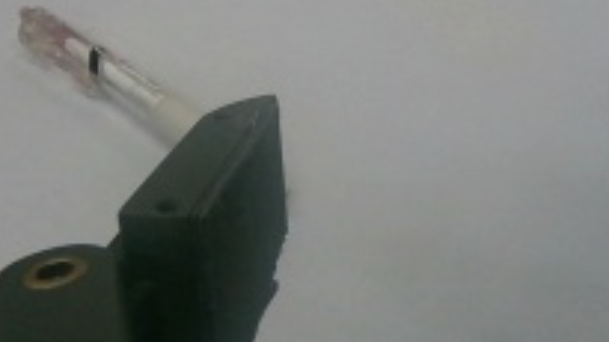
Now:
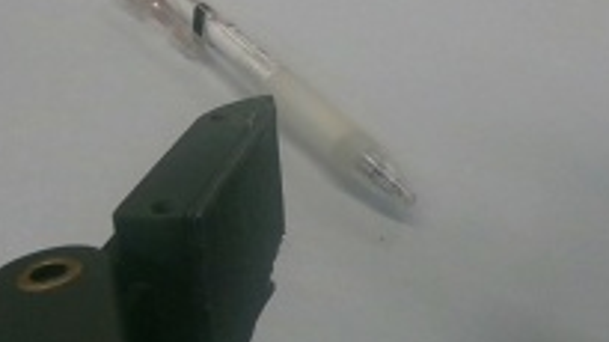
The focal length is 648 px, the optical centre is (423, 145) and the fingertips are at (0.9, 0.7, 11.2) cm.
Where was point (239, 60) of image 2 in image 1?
[131, 92]
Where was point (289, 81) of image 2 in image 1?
[177, 105]
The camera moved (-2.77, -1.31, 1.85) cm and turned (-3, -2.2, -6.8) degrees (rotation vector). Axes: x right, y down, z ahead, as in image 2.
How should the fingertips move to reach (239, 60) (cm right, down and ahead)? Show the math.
Match in image 1: (131, 92)
Lens distortion: small
With the camera's turn undone = (131, 92) rotated by (3, 2.2, 6.8) degrees = (169, 26)
Disparity in x = 169 − 239 = -70 px
Pixels from centre = 169 − 423 = -254 px
Depth = (focal length × move right − pixels from centre × move ahead) / disparity = (648 × (-2.77) − (-254) × 1.85) / (-70) = (-1794.96 − (-469.9)) / (-70) = -1325.06 / (-70) = 18.9 cm
Right of the camera = (x − centre x) × depth / focal length = (239 − 423) × 18.9 / 648 = -5.4 cm
Down from the camera = (y − centre y) × depth / focal length = (60 − 145) × 18.9 / 648 = -2.5 cm
From the fingertips = (right, down, depth) − fingertips = (-5.4, -2.5, 18.9) − (0.9, 0.7, 11.2) = (-6.3, -3.2, 7.7) cm
Would closing now pinch that exact spot? no
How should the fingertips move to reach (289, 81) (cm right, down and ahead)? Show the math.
Match in image 1: (177, 105)
Lens distortion: small
With the camera's turn undone = (177, 105) rotated by (3, 2.2, 6.8) degrees = (212, 44)
Disparity in x = 212 − 289 = -77 px
Pixels from centre = 212 − 423 = -211 px
Depth = (focal length × move right − pixels from centre × move ahead) / disparity = (648 × (-2.77) − (-211) × 1.85) / (-77) = (-1794.96 − (-390.35)) / (-77) = -1404.61 / (-77) = 18.2 cm
Right of the camera = (x − centre x) × depth / focal length = (289 − 423) × 18.2 / 648 = -3.8 cm
Down from the camera = (y − centre y) × depth / focal length = (81 − 145) × 18.2 / 648 = -1.8 cm
From the fingertips = (right, down, depth) − fingertips = (-3.8, -1.8, 18.2) − (0.9, 0.7, 11.2) = (-4.7, -2.5, 7.0) cm
Would closing now pinch that exact spot? no
